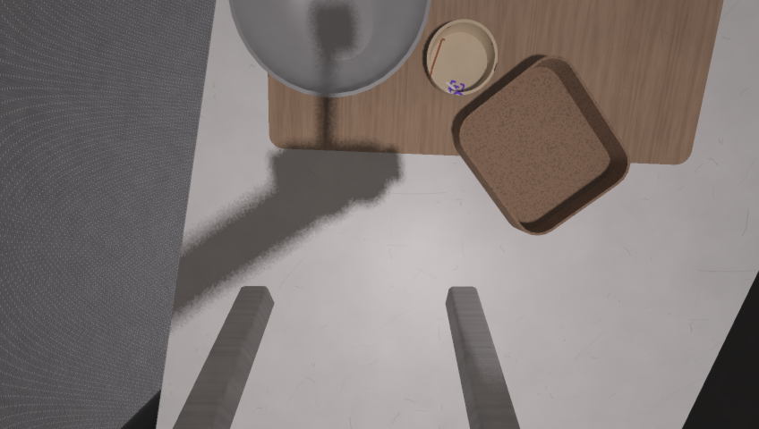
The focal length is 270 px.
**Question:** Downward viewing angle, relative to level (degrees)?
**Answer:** approximately 81 degrees

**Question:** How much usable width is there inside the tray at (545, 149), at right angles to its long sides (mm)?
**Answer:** approximately 112 mm

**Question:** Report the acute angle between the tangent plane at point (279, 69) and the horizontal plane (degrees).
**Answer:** approximately 66 degrees

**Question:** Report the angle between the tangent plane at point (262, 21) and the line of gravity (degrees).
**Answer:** approximately 35 degrees

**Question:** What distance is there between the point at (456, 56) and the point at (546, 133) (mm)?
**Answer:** approximately 114 mm

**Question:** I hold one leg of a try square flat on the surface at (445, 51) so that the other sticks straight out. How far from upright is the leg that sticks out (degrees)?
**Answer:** approximately 0 degrees

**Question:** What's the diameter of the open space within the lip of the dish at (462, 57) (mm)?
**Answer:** approximately 58 mm

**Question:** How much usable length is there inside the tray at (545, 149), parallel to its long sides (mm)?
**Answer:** approximately 131 mm

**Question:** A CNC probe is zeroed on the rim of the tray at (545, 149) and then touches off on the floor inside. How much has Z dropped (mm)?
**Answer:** approximately 19 mm

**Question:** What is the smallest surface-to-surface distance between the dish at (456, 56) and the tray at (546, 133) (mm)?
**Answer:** approximately 12 mm

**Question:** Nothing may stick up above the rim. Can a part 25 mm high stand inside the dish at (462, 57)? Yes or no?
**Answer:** no

